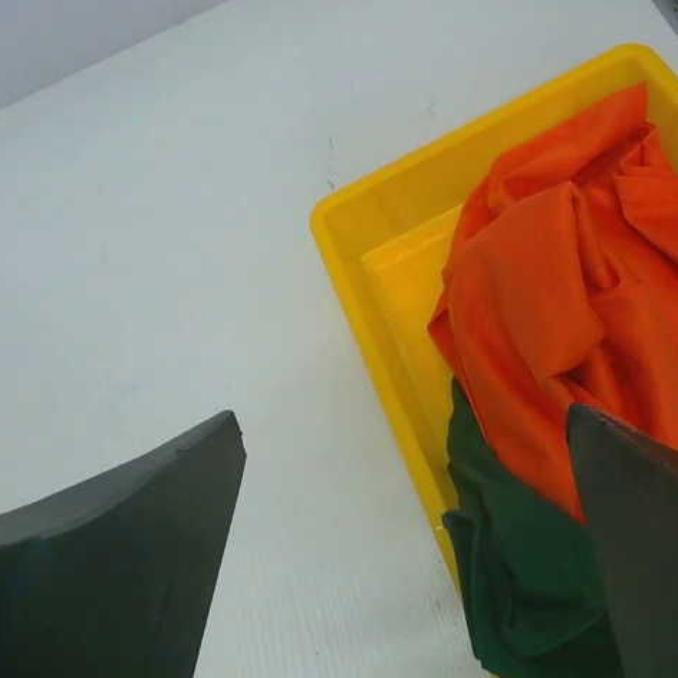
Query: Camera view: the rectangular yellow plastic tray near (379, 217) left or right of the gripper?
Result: It's left for the rectangular yellow plastic tray near (379, 217).
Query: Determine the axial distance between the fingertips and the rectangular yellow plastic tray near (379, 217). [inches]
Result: 10.3 in ahead.
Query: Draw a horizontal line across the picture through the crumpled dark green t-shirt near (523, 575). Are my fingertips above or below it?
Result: The fingertips appear above the crumpled dark green t-shirt near (523, 575) in the picture.
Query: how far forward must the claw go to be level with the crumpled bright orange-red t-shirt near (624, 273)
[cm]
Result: 11.1 cm.
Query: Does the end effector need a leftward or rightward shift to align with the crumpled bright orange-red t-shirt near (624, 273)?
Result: Looks like right.
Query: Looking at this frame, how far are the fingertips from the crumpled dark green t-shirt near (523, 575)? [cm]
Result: Estimated at 16.1 cm.
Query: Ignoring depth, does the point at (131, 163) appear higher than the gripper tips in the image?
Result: Yes.
